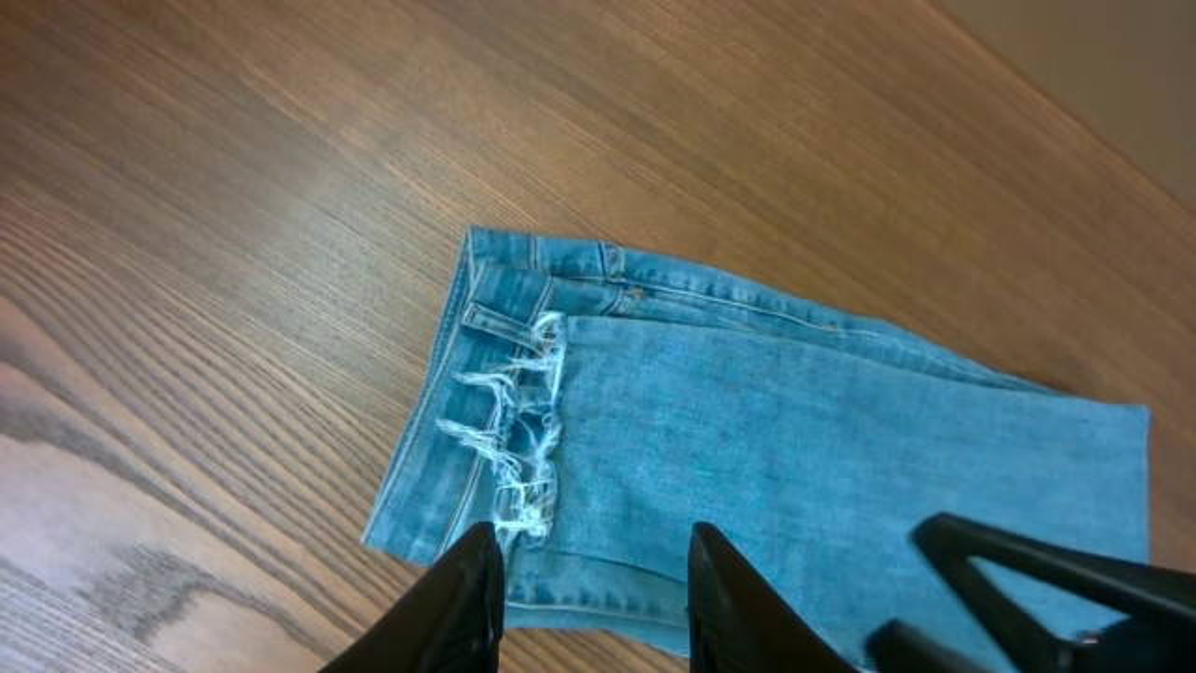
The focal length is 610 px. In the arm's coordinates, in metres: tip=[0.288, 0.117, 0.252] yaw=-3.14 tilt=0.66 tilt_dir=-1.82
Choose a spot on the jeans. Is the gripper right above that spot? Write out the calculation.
Jeans: pixel (658, 399)
Going straight down, the gripper lands at: (513, 480)
Gap right in the image ≈ 0.078 m
Gap up in the image ≈ 0.044 m
Image right, in the arm's axes = (cos(yaw), sin(yaw)) = (cos(-3.14), sin(-3.14)) = (-1.000, -0.002)
Image up, in the arm's axes = (-sin(yaw), cos(yaw)) = (0.002, -1.000)
Move = gap right × image right + gap up × image up = 0.078 × (-1.000, -0.002) + 0.044 × (0.002, -1.000) = (-0.078, -0.044) m
Target = tip + move = (0.288, 0.117) + (-0.078, -0.044) = (0.210, 0.073) m
Length of the move = √((-0.078)² + (-0.044)²) = 0.090 m
Lined up (within 0.02 m)? 0.090 ≥ 0.02, so no
